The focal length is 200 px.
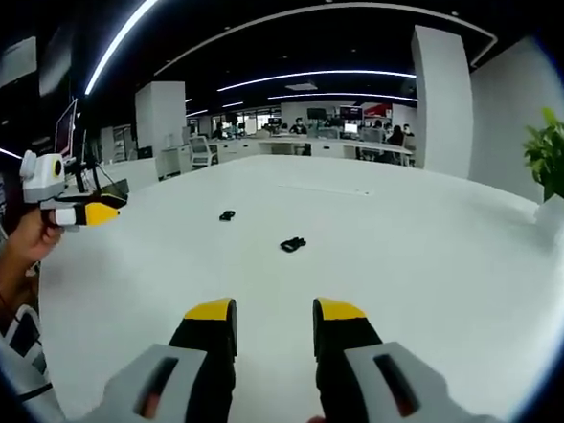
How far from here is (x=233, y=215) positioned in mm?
352

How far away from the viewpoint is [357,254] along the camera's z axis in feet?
0.778

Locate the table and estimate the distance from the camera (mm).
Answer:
[430,264], 200 mm

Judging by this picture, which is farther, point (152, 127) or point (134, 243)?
point (152, 127)

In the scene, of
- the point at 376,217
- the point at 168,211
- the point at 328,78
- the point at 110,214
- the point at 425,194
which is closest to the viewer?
the point at 110,214

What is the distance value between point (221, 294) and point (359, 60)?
4.685m

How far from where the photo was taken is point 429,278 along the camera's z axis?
178mm

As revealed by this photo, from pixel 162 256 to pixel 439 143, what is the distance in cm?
271.1

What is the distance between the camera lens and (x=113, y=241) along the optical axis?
0.872 feet

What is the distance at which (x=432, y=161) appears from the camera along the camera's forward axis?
1.902 meters

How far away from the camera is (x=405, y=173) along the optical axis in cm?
67.8

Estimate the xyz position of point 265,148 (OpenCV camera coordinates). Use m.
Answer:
(-0.243, -0.954, 2.961)

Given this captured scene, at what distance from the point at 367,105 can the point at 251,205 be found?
5.678 meters

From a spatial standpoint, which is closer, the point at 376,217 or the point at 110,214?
the point at 110,214

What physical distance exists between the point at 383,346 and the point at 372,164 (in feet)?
2.989

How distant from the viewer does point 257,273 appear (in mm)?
212

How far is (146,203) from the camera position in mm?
448

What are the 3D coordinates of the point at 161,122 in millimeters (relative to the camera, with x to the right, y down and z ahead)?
(-2833, -2115, 3826)
